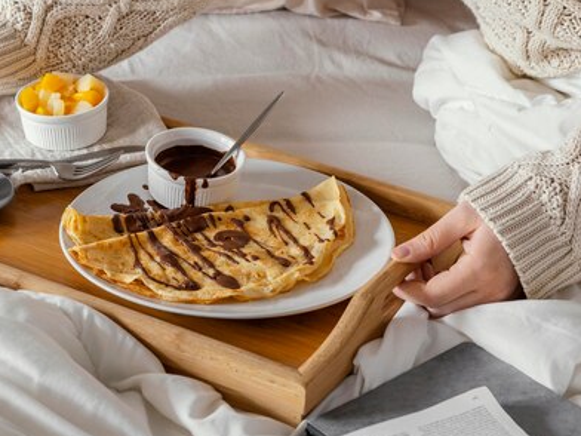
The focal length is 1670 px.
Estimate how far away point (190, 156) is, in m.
1.43
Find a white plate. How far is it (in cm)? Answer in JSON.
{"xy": [257, 190], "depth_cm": 144.4}
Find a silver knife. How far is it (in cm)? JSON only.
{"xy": [33, 160], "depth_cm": 146.1}
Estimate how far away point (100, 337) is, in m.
1.24
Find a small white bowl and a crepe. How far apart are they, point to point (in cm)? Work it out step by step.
Small white bowl: pixel (177, 186), depth ~ 138.4 cm
Crepe: pixel (220, 246), depth ~ 133.0 cm
Difference across the image ~ 6.1 cm
Depth difference = 138.4 - 133.0 = 5.4 cm
Total distance = sqrt(difference across the image**2 + depth difference**2) = sqrt(6.1**2 + 5.4**2) = 8.1 cm
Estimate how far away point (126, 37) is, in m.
1.58
